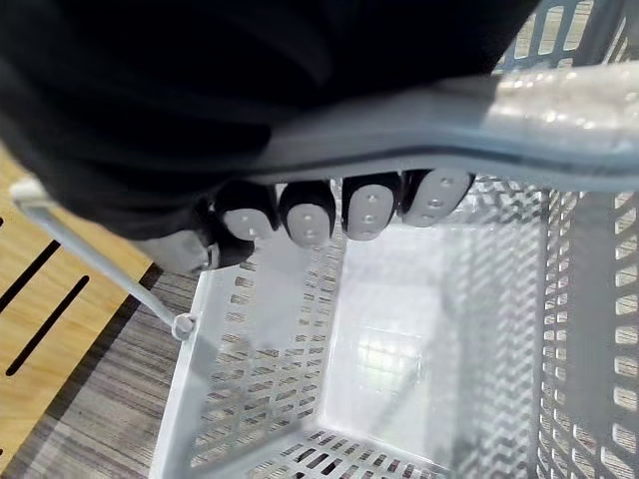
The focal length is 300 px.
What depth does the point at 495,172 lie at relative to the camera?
2.43 inches

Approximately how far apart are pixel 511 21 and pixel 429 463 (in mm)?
327

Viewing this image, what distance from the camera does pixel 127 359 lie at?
0.686 meters

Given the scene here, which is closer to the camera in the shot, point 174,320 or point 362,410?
point 174,320

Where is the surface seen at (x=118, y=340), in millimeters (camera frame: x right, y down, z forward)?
(-453, 212, 708)

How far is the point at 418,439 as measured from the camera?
0.927 ft

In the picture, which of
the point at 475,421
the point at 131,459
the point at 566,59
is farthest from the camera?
the point at 131,459

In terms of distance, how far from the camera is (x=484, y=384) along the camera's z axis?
0.277 metres

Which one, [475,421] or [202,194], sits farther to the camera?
[475,421]

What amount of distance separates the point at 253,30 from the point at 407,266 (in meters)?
0.312

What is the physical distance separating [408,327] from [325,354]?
94 millimetres

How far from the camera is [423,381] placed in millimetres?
299

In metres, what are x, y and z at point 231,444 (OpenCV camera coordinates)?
(-0.061, 0.147, 0.228)

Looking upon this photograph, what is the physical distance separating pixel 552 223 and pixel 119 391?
80.9 cm

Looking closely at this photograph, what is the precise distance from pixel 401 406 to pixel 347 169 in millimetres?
299

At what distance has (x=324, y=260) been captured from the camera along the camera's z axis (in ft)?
1.067

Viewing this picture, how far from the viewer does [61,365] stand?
26.64 inches

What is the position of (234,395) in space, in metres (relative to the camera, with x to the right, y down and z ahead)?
(-0.059, 0.110, 0.229)

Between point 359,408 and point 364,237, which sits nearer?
point 364,237

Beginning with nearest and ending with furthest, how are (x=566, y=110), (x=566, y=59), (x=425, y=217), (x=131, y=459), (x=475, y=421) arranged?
1. (x=566, y=110)
2. (x=425, y=217)
3. (x=566, y=59)
4. (x=475, y=421)
5. (x=131, y=459)

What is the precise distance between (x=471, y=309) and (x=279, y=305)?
18.7 cm

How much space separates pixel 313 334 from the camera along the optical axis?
31.4 centimetres

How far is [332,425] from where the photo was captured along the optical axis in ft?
1.021
